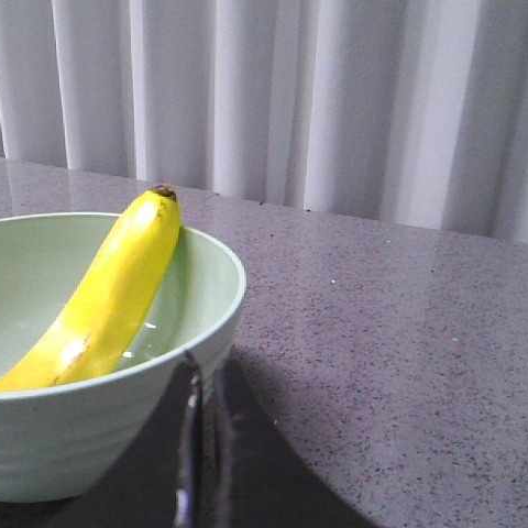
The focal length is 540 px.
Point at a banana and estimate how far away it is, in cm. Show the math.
Position in the image: (110, 298)
Opposite edges: (75, 290), (134, 338)
Size in the image = √((134 - 75)² + (338 - 290)²) = 76 px
Real size ≈ 4.3 cm
Depth = focal length · real size / size in the image = 540 · 4.3 / 76 = 30.6 cm
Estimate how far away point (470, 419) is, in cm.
31.5
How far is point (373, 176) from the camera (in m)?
0.661
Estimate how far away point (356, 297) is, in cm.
46.1
